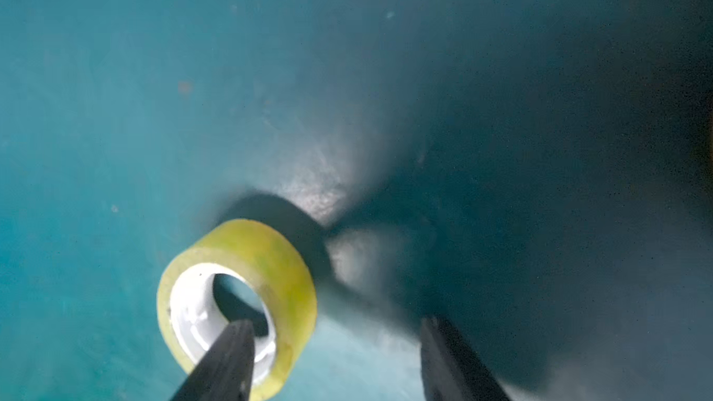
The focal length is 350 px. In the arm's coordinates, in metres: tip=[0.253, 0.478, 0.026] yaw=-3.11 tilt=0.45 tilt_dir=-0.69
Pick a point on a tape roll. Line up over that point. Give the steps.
Tape roll: at (261, 263)
Spot straight below the gripper: (340, 329)
Error right in the picture ≈ -0.016 m
Error up in the picture ≈ 0.024 m
Picture right, in the arm's axes = (cos(yaw), sin(yaw)) = (cos(-3.11), sin(-3.11)) = (-1.000, -0.032)
Picture up, in the arm's axes = (-sin(yaw), cos(yaw)) = (0.032, -1.000)
Move = error right × picture right + error up × picture up = -0.016 × (-1.000, -0.032) + 0.024 × (0.032, -1.000) = (0.017, -0.023) m
New position = tip + move = (0.253, 0.478) + (0.017, -0.023) = (0.270, 0.455) m
Distance to move = √(0.017² + (-0.023)²) = 0.029 m
Lined up to begin with (within 0.02 m)? 0.029 ≥ 0.02, so no
